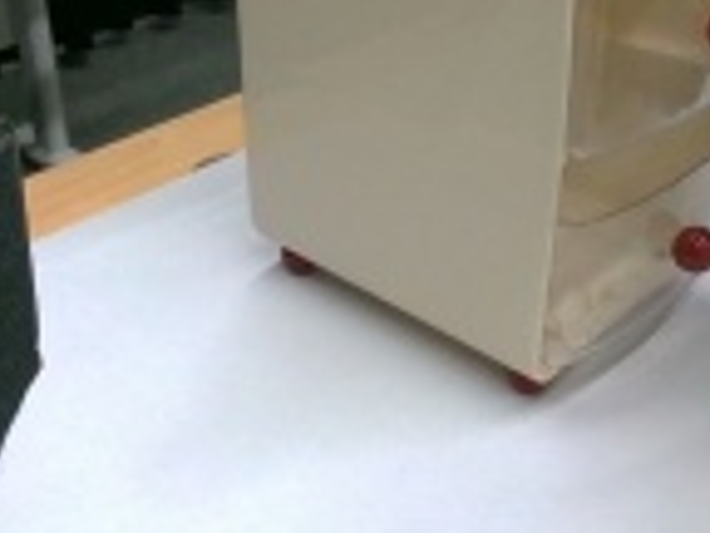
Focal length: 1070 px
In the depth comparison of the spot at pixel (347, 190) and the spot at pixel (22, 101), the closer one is the spot at pixel (347, 190).
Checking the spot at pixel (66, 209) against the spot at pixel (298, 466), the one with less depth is the spot at pixel (298, 466).
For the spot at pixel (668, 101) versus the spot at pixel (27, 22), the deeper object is the spot at pixel (27, 22).
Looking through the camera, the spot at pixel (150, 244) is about 49.8 centimeters away.
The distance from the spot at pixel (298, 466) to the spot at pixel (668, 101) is 17.4 centimeters.
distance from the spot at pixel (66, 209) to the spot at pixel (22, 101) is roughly 180.1 centimeters
